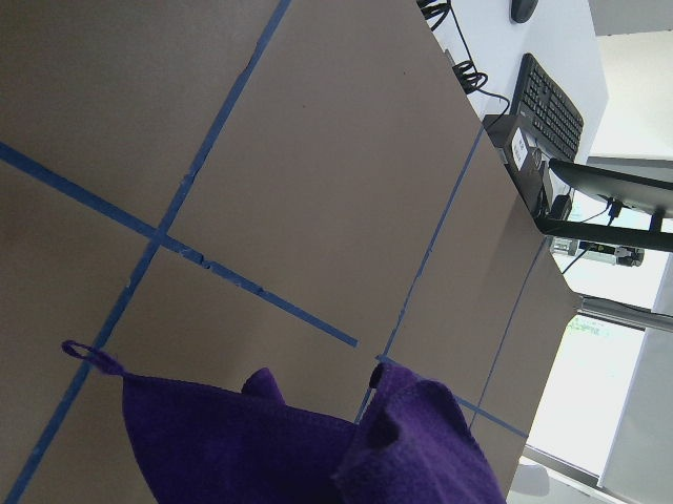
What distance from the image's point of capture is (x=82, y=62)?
33.8cm

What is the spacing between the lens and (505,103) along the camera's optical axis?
103.0 centimetres

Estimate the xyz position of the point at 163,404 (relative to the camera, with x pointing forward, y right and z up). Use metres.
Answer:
(0.246, -0.087, -0.076)

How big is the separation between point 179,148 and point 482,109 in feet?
2.332

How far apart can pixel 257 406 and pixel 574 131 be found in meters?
1.354

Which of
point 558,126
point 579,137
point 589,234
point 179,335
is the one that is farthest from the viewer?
point 579,137

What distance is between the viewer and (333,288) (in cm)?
58.4

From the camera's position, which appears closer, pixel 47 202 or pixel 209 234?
pixel 47 202

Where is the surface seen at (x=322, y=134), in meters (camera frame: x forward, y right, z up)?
(0.521, -0.016, 0.128)

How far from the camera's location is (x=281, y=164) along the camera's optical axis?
0.487 meters

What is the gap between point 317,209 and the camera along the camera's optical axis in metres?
0.537

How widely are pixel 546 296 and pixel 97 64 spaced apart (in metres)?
1.093

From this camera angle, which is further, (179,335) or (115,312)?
(179,335)

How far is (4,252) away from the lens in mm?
325

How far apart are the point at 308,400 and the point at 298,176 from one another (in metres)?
0.270

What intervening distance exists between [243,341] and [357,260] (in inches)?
7.17

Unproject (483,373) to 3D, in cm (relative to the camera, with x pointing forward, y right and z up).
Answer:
(97.8, 29.2, -23.7)

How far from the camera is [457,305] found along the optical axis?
83.6 cm

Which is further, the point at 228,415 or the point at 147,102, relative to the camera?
the point at 147,102

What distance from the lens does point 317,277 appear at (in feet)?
1.832

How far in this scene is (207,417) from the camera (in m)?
0.244

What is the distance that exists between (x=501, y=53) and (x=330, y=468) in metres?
0.955

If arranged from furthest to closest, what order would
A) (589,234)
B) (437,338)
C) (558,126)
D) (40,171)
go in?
(558,126) → (589,234) → (437,338) → (40,171)
